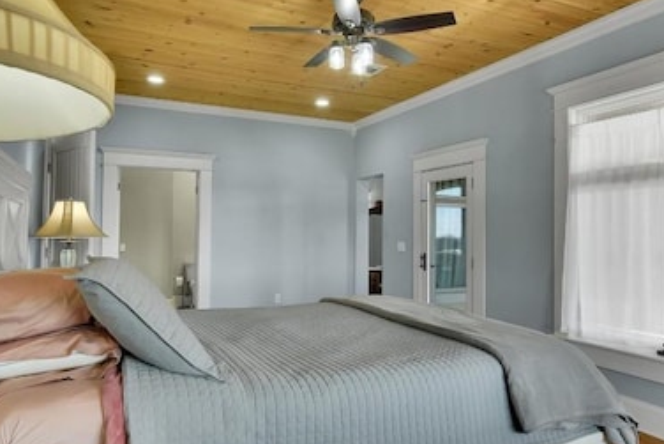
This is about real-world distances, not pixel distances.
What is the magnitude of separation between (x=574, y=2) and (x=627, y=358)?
2.29 m

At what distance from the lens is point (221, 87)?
5.00 meters

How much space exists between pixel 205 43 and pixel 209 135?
1917 mm

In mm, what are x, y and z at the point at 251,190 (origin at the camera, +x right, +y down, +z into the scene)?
(-915, -369, 5895)

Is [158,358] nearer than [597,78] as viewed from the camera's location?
Yes

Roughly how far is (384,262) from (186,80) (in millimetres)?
2920

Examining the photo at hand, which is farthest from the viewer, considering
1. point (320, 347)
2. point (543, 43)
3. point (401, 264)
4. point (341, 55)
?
point (401, 264)

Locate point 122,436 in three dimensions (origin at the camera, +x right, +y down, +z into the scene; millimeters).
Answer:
(-511, 525, 1276)

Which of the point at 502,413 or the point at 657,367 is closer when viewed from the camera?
the point at 502,413

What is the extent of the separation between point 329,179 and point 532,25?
10.8ft

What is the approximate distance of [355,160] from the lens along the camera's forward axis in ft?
21.3

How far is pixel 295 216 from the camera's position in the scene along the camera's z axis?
20.1 feet

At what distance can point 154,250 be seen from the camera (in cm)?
747

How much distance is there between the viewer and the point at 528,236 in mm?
3969

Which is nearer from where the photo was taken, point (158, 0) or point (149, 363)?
point (149, 363)

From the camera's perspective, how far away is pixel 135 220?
24.1 feet

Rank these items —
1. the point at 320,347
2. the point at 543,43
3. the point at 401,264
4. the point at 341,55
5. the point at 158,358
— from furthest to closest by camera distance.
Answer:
the point at 401,264, the point at 543,43, the point at 341,55, the point at 320,347, the point at 158,358

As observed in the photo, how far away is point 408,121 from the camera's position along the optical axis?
552 centimetres

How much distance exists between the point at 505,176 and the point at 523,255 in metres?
0.69

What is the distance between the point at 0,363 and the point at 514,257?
3617mm

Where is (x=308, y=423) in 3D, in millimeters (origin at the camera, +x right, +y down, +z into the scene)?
(-64, 571, 1446)

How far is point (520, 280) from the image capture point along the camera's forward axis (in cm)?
404

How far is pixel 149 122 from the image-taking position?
5.45 metres
